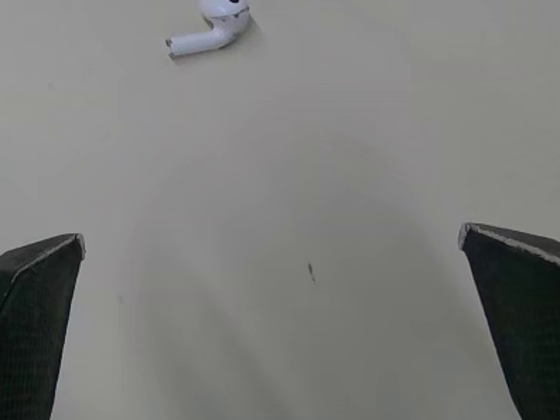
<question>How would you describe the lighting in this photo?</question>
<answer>The lighting is soft and rather dim, with only faint shadows.</answer>
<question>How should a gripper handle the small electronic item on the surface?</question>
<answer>Grip it gently, without crushing it.</answer>
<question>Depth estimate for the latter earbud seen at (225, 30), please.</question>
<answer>I'd say 185 millimeters.</answer>
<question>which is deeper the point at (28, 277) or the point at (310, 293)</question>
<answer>Farther: the point at (310, 293)</answer>
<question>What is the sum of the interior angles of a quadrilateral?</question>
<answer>The interior angles of a quadrilateral sum to 360 degrees.</answer>
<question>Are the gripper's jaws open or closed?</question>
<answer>The jaws are open, with a wide gap between them.</answer>
